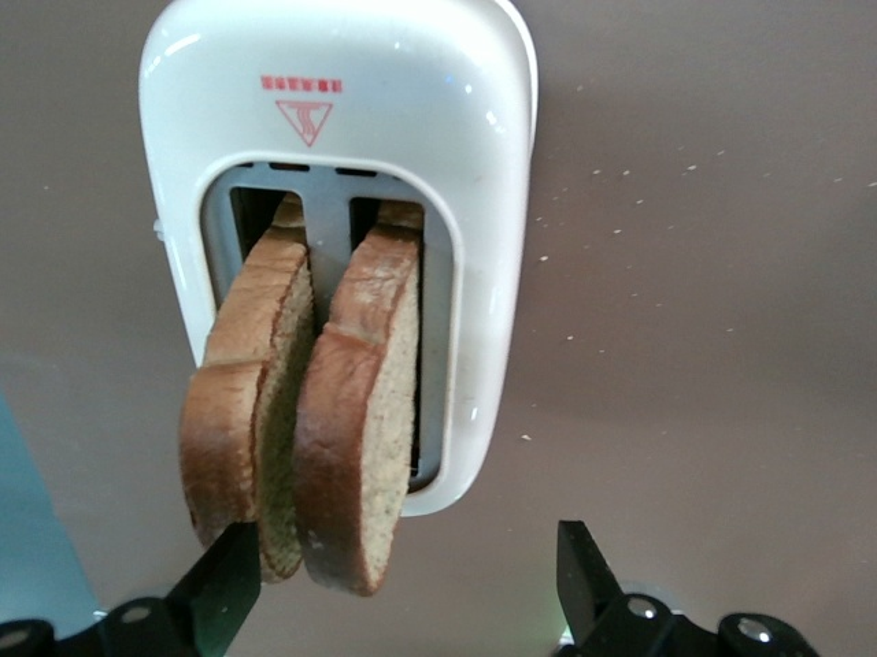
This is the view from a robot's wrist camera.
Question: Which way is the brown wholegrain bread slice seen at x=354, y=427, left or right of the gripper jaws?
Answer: left

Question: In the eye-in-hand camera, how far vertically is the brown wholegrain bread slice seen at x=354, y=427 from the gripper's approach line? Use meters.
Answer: up by 0.039

